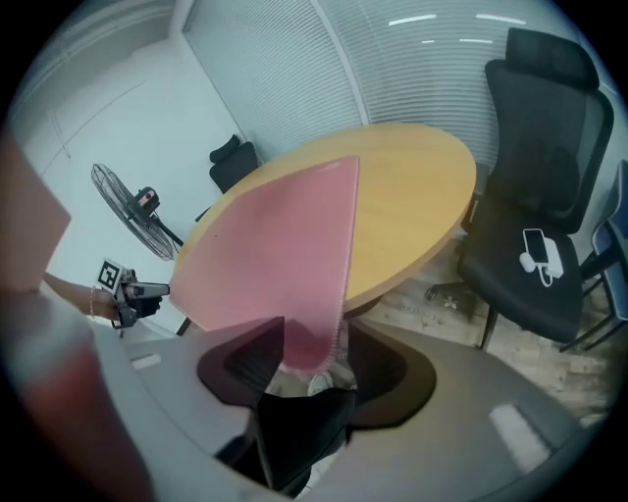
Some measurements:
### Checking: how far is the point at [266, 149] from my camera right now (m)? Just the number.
1.141

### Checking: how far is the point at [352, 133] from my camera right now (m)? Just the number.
0.533

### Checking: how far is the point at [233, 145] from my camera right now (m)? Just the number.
1.130

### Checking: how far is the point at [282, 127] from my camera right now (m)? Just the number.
0.890

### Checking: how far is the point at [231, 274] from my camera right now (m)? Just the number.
0.189

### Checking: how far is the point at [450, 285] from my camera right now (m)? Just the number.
0.588

